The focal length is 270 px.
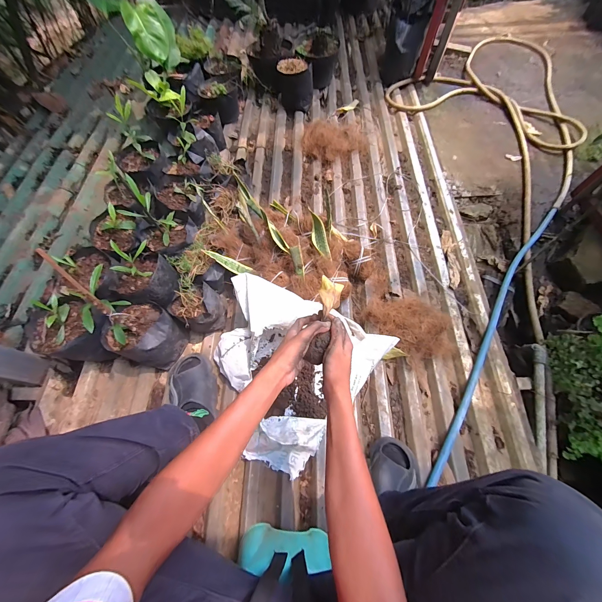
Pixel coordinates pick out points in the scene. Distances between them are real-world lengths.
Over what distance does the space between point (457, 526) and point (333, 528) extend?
15.0 centimetres

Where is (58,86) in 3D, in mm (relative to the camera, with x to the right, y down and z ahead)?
(-1127, -996, 1233)

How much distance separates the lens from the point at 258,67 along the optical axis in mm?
1229

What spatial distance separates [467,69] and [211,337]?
1825mm

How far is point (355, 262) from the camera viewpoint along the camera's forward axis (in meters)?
0.82

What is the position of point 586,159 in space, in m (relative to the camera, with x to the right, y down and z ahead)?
(1.189, -0.589, 1.104)

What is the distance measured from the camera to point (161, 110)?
40.44 inches

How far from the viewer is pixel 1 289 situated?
80.7 centimetres

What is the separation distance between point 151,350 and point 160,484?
402 millimetres

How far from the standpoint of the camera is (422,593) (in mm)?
292

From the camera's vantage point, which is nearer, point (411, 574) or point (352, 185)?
point (411, 574)

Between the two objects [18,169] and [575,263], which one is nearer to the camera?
[575,263]

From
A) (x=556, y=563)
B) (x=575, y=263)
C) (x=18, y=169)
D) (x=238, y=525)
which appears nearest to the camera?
(x=556, y=563)

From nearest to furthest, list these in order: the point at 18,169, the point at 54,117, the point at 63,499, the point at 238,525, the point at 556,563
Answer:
1. the point at 556,563
2. the point at 63,499
3. the point at 238,525
4. the point at 18,169
5. the point at 54,117

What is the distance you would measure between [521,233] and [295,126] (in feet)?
3.31

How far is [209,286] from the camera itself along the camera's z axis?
2.426 feet

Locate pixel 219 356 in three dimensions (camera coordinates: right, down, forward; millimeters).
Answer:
(-227, 153, 737)

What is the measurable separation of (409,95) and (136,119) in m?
1.29

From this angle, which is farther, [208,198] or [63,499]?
[208,198]

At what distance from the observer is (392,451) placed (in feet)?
2.08

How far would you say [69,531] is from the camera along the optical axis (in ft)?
0.91

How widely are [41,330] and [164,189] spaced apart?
515mm

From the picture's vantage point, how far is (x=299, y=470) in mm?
635
